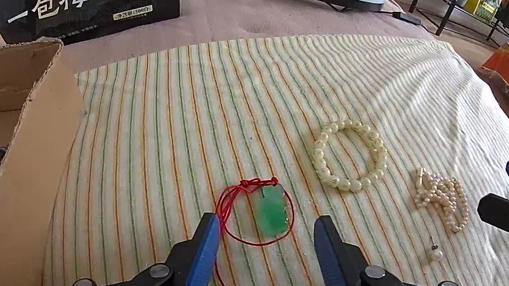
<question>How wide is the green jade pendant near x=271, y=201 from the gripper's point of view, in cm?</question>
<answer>around 1.8 centimetres</answer>
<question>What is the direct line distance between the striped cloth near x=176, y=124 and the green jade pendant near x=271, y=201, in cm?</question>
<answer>around 8.3 centimetres</answer>
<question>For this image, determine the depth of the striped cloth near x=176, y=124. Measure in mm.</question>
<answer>around 172 millimetres</answer>
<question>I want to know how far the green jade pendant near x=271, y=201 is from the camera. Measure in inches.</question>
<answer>around 5.8 inches</answer>
